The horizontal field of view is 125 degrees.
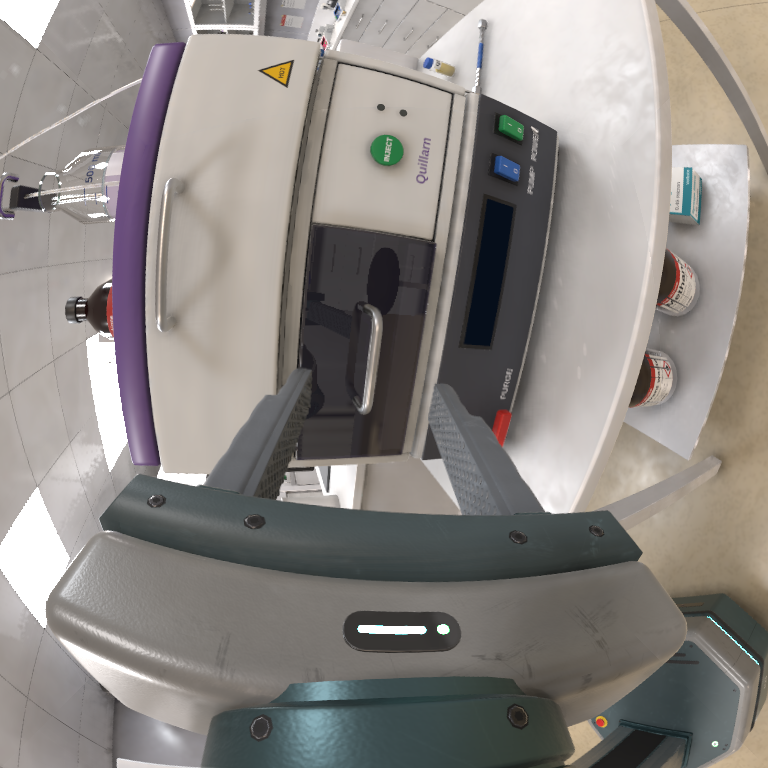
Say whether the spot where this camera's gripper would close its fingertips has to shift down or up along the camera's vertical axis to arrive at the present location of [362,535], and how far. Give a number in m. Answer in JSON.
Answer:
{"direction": "down", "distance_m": 0.025}

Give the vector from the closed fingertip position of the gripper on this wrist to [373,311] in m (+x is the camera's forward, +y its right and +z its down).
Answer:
(0.051, 0.000, -0.061)

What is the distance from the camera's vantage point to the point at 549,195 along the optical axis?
300 millimetres

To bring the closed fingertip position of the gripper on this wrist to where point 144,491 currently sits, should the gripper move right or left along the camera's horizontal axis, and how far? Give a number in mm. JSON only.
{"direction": "left", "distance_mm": 48}

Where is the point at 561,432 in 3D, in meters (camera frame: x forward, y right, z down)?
(0.328, 0.182, 0.050)

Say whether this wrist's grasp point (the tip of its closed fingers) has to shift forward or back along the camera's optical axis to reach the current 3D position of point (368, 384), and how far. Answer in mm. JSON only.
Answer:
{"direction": "forward", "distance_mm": 61}

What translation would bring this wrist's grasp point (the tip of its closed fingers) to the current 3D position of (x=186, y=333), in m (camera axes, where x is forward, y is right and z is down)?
(0.028, -0.142, -0.045)

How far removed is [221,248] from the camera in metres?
0.224

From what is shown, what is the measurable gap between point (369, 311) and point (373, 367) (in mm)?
43

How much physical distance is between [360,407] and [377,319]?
0.242 ft

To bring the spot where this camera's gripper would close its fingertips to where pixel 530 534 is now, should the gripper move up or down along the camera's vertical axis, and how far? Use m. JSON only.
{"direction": "down", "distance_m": 0.029}

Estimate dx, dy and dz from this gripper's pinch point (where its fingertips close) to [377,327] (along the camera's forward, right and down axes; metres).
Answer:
(0.046, 0.003, -0.048)

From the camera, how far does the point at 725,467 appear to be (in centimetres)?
61.7

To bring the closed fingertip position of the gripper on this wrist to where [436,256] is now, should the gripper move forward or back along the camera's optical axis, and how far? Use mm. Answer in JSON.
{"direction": "forward", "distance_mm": 84}

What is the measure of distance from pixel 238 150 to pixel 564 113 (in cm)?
34.7

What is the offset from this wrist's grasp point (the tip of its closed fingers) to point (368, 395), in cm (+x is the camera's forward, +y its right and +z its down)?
(6.4, -0.5, 0.2)

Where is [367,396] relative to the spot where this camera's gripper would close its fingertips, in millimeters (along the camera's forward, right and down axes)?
(64, -5, 3)

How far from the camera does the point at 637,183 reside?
21.9 centimetres

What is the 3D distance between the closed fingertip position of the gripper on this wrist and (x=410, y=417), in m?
0.141

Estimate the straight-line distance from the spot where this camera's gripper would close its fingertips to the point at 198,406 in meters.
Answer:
0.152
